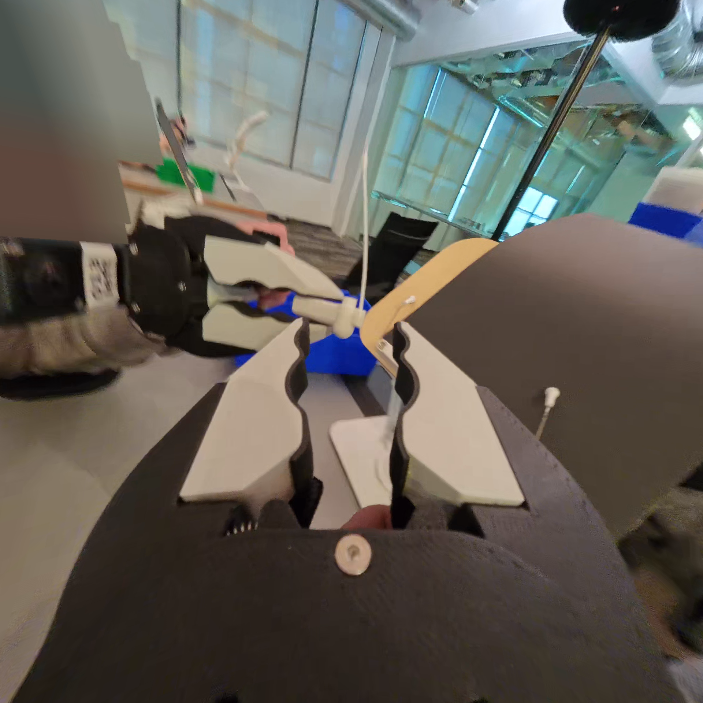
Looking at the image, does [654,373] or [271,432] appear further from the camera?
[654,373]

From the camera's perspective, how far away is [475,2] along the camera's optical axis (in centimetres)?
300.0

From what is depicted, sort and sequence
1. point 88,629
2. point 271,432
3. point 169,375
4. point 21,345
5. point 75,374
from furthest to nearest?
point 169,375
point 75,374
point 21,345
point 271,432
point 88,629

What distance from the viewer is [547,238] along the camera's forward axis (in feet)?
1.348

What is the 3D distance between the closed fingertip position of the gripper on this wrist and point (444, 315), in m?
0.257

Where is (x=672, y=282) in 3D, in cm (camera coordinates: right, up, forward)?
(36.2, 7.8, 33.2)

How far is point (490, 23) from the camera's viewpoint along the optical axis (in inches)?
113.94

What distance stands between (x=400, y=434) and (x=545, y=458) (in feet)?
0.112

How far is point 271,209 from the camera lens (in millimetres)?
4913

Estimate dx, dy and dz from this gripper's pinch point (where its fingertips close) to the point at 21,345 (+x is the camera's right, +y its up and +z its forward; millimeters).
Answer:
(-354, -8, 164)

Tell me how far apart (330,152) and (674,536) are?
577.4 cm

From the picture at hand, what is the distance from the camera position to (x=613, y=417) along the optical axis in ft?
0.863

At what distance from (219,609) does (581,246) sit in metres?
0.514

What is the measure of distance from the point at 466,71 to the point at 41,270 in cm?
588.0

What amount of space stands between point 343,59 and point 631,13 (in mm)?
4388

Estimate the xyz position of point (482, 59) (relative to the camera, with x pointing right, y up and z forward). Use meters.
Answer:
(1.661, 3.710, 3.742)

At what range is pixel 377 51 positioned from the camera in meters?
4.278

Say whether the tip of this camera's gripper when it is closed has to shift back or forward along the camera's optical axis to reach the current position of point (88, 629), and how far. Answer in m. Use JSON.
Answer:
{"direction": "back", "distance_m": 0.108}

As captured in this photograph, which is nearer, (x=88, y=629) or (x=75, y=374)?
(x=88, y=629)

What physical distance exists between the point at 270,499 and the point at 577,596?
5.9 centimetres

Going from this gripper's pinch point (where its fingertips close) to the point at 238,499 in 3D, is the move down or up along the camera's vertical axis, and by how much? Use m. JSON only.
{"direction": "down", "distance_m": 0.046}

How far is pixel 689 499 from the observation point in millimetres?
1901

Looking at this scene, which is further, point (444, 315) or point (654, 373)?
point (444, 315)

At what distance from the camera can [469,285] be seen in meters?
0.390

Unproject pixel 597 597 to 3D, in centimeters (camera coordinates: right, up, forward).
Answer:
(4.0, -4.0, 4.8)

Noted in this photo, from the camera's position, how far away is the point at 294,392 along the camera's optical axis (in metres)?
0.096

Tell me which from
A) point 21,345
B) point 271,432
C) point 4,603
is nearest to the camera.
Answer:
point 271,432
